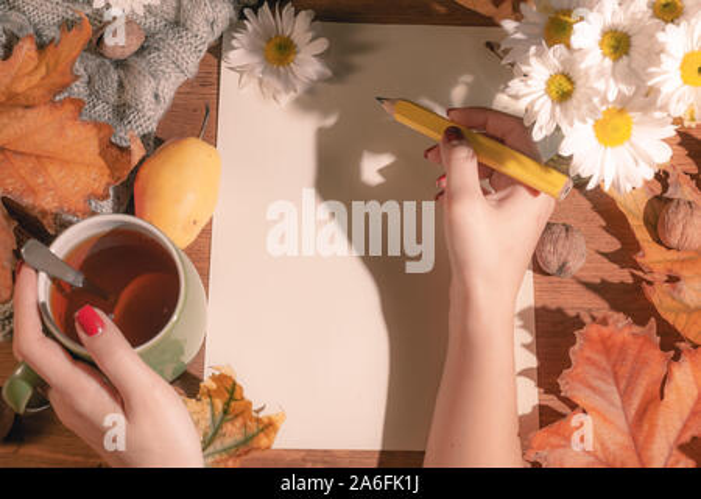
<question>Is the walnut at (561,250)'s width under 2 cm? True or false?</question>
<answer>False</answer>
<question>Does a 3 cm opening suffice to grasp the yellow pear at (179,189) across its width? True or false?</question>
<answer>False</answer>
<question>Estimate how far the walnut at (561,250) lies from the yellow pencil at (482,148) in the physical scene.</question>
<answer>9 cm</answer>
<question>Can the hand, opened 3 cm, get around the yellow pencil at (482,148)? True or false?</question>
<answer>True</answer>
<question>I'm curious how long the yellow pencil at (482,148) is.</question>
<answer>13 cm</answer>
<question>how far away is the spoon in cup at (58,268) from the camera in this shot</question>
<answer>52 cm</answer>
